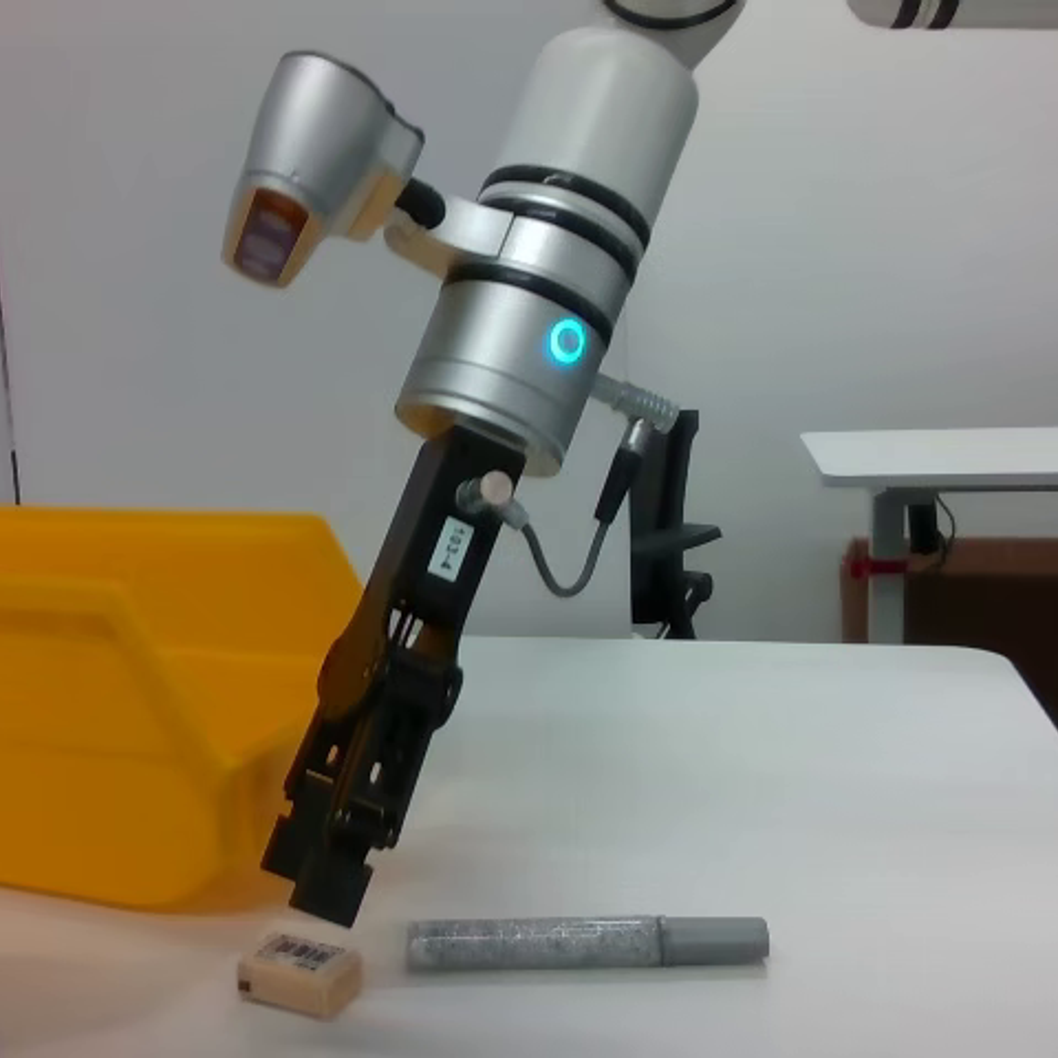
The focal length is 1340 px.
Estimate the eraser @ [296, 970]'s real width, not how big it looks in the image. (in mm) approx. 22 millimetres
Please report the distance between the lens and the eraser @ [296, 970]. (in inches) approx. 15.7 inches
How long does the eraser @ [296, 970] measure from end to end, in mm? approx. 37 millimetres
